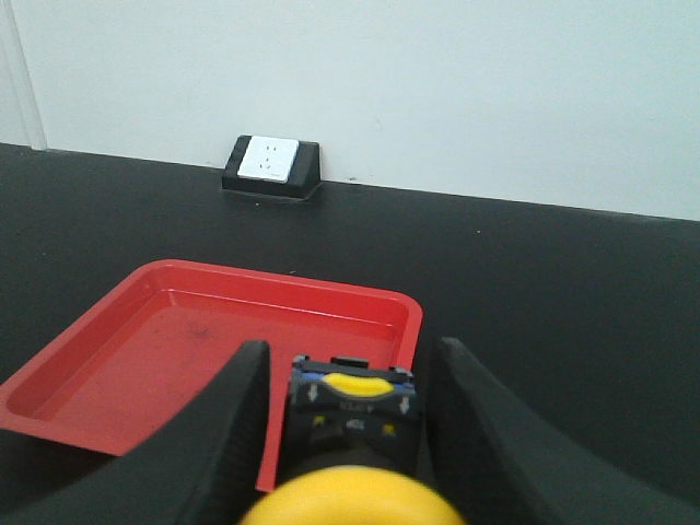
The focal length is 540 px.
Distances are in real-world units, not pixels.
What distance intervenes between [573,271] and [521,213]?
170 millimetres

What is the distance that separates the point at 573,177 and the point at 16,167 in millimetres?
963

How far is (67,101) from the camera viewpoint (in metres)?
1.023

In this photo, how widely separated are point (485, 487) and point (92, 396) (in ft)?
1.613

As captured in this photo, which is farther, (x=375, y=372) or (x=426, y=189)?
(x=426, y=189)

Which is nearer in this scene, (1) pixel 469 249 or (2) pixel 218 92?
(1) pixel 469 249

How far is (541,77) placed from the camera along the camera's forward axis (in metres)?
0.798

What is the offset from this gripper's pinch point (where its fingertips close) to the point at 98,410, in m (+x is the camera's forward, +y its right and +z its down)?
(0.358, -0.219, 0.116)

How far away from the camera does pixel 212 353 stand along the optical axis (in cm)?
54.6

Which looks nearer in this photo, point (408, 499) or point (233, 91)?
point (408, 499)

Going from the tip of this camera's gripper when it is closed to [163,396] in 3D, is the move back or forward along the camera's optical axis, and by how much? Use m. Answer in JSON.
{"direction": "forward", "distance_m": 0.373}

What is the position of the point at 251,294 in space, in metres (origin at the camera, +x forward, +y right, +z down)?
(0.621, -0.112, 0.057)

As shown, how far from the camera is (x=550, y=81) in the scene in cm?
79.7

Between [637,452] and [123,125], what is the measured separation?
95.6 centimetres

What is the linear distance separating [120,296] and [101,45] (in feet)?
1.897

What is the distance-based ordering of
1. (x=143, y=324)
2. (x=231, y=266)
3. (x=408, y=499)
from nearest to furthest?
(x=408, y=499) → (x=143, y=324) → (x=231, y=266)

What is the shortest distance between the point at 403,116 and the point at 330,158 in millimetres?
147

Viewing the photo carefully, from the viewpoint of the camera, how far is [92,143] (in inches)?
41.51

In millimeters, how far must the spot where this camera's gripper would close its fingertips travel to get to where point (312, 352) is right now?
437

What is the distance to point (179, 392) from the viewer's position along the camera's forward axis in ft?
1.635

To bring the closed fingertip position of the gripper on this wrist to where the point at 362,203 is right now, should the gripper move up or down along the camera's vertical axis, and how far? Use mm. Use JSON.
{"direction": "up", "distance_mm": 96}

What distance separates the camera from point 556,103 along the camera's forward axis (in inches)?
31.89

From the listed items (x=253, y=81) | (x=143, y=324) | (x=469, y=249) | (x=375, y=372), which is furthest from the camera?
(x=253, y=81)

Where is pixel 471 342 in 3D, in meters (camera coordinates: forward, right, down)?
(0.568, 0.129, 0.103)

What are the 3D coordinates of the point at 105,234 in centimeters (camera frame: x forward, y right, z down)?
(77.2, -34.5, -1.4)

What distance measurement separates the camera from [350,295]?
1.947 ft

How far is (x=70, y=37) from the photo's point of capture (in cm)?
96.1
